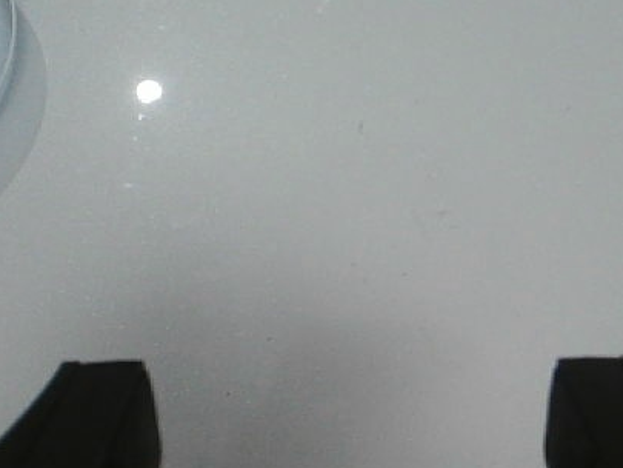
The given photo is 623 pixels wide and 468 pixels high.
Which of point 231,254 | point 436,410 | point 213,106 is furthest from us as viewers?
point 213,106

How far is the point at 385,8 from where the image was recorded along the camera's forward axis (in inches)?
16.32

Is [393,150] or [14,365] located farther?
[393,150]

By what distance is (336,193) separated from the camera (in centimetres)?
37.7

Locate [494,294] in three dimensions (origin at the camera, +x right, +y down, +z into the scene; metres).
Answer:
(0.086, 0.029, 0.356)

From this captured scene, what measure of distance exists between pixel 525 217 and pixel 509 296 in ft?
0.135

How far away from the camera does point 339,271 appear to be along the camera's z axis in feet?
1.189

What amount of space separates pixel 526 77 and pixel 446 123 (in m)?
0.052

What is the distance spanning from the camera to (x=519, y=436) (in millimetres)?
334

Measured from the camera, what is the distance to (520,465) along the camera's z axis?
32.9 cm

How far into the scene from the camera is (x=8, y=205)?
379 millimetres

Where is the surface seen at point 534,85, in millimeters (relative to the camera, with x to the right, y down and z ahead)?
(118, -78, 395)

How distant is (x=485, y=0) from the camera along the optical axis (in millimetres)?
415

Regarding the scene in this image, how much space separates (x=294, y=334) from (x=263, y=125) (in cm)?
11.1

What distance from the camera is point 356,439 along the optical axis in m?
0.335

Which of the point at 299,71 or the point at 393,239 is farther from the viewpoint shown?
the point at 299,71

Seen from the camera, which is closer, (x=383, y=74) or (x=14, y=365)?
(x=14, y=365)

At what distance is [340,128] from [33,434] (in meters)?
0.311

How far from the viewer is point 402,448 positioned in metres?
0.333

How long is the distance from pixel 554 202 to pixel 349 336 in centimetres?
12.2

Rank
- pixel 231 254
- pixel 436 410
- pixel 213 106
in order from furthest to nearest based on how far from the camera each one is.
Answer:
1. pixel 213 106
2. pixel 231 254
3. pixel 436 410

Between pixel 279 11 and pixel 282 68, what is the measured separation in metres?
0.037

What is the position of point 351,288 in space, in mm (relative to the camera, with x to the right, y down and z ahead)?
(19, 26, 359)
